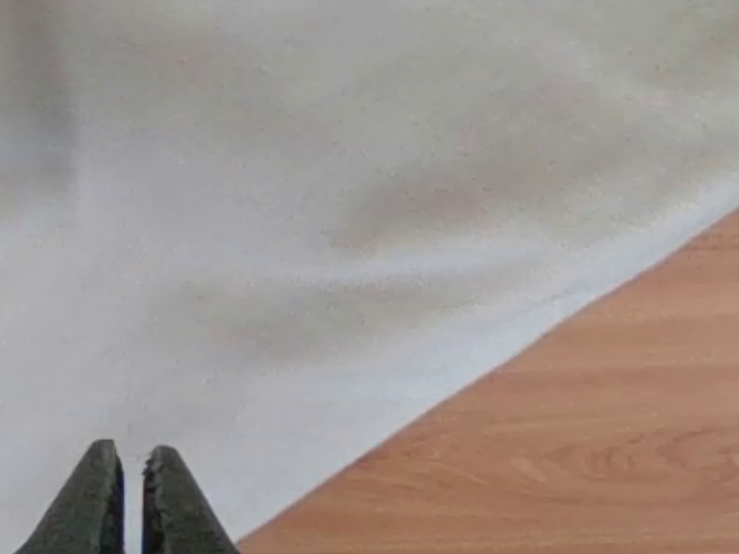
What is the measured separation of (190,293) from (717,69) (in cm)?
7.8

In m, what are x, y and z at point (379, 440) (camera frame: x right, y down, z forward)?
(0.001, 0.029, 0.225)

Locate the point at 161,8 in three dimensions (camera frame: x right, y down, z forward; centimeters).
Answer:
(-2.6, -3.3, 14.9)

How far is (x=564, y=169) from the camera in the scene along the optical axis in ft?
0.568

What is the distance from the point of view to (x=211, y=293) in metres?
0.187

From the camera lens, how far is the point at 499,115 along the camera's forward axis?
0.545ft

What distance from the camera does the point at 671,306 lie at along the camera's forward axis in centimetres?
21.1

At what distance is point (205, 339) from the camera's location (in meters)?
0.195

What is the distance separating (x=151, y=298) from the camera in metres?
0.188

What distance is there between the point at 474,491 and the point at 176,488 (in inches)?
5.36

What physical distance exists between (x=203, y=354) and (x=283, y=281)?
2.1 cm

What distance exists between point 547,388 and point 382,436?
30mm

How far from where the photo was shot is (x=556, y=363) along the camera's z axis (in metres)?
0.220

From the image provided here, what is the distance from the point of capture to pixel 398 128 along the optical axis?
0.167 metres

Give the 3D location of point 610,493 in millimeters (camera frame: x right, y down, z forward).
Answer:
(46, 44, 261)

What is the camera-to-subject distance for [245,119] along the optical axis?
16.3 centimetres
